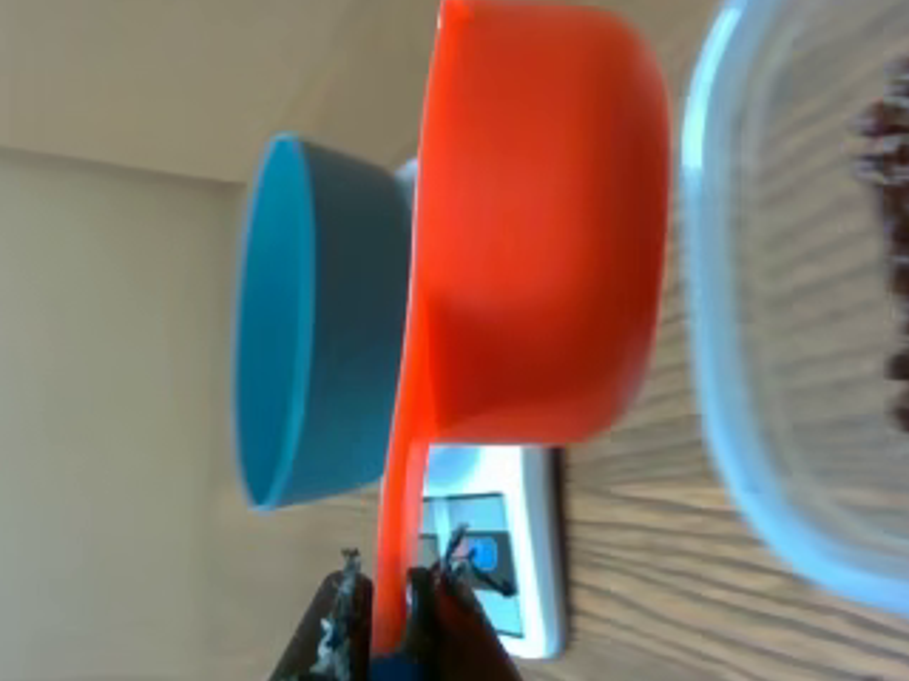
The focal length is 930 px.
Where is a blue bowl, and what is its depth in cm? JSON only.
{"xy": [325, 256], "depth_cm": 34.1}
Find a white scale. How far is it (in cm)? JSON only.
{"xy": [490, 483], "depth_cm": 37.1}
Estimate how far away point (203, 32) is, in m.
0.771
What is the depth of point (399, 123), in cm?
58.9
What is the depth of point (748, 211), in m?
0.275
